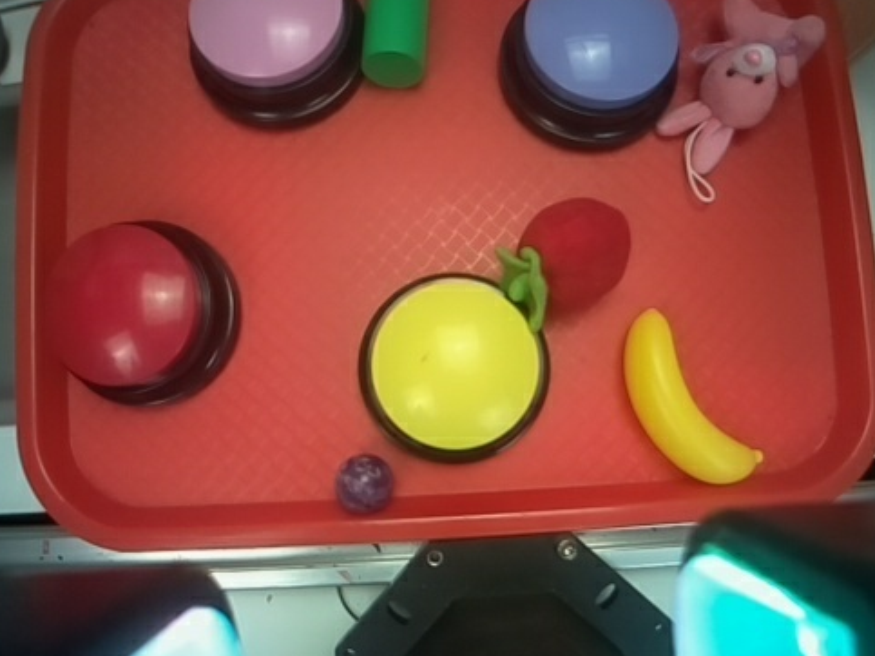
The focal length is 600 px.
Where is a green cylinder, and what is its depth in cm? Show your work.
Location: (399, 15)
Endpoints: (366, 14), (428, 17)
Span in the image = sqrt((428 - 366)^2 + (17 - 14)^2) = 62 px
Actual span: about 2.9 cm
Distance from the camera = focal length * actual span / span in the image = 600 * 2.9 / 62 = 28.1 cm
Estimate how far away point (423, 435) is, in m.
0.255
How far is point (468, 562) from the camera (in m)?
0.269
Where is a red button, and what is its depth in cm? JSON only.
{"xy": [120, 301], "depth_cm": 24.1}
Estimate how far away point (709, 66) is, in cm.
27.7
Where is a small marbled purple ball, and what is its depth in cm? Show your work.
Location: (365, 482)
Endpoints: (365, 453), (365, 513)
Span in the image = 513 - 453 = 60 px
Actual span: about 2.7 cm
Distance from the camera = focal length * actual span / span in the image = 600 * 2.7 / 60 = 27.0 cm
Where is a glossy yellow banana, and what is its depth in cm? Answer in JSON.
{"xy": [682, 401], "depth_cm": 26.1}
